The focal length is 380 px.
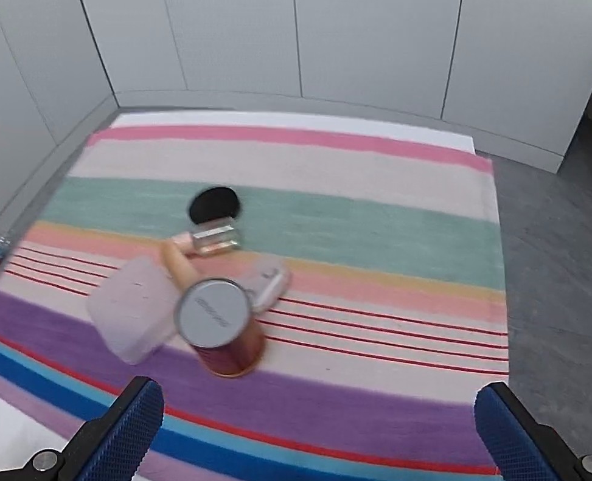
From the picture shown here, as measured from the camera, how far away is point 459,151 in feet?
1.40

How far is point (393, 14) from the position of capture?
2.907ft

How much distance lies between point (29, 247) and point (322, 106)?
1050 mm

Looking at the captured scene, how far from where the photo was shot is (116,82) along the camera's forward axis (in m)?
1.42

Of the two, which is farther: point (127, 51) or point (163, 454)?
point (127, 51)

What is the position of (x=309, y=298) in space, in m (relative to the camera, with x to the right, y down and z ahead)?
(0.012, 0.049, 0.318)

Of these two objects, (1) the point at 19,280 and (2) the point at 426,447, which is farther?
(1) the point at 19,280

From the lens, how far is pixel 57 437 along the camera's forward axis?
248 millimetres

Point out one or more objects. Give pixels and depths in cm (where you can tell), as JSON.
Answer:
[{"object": "small pink-capped glass bottle", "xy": [215, 241]}, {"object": "red can", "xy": [224, 326], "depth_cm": 24.3}]

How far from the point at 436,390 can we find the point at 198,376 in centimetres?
18.9

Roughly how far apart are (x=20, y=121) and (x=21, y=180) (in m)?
0.22

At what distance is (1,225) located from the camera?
107.3cm

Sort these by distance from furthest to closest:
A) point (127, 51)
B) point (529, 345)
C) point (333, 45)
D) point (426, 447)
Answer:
point (127, 51)
point (333, 45)
point (529, 345)
point (426, 447)

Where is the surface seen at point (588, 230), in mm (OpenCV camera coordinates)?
(895, -55, 898)

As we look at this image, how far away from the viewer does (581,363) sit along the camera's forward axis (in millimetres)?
661

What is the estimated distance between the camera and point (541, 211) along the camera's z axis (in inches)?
37.57

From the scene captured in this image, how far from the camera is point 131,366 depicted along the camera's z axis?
0.29 m

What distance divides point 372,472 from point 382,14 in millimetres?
1067
